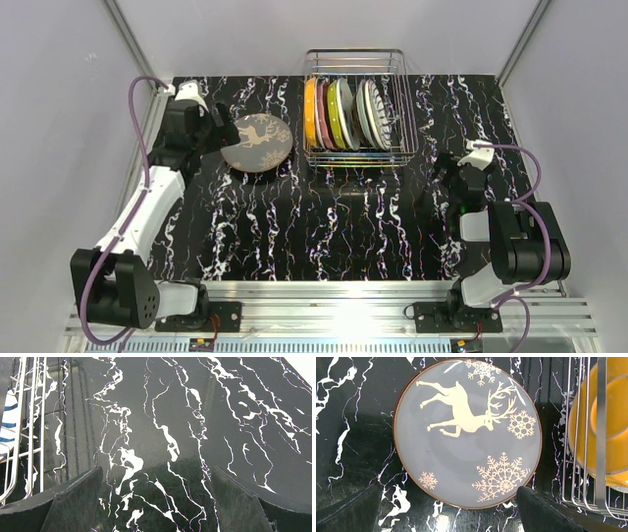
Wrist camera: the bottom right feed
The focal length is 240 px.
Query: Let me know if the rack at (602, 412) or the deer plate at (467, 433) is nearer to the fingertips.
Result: The deer plate — that one's closer.
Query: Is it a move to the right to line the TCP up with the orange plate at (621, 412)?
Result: Yep
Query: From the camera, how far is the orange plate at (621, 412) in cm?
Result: That's 27.6 cm.
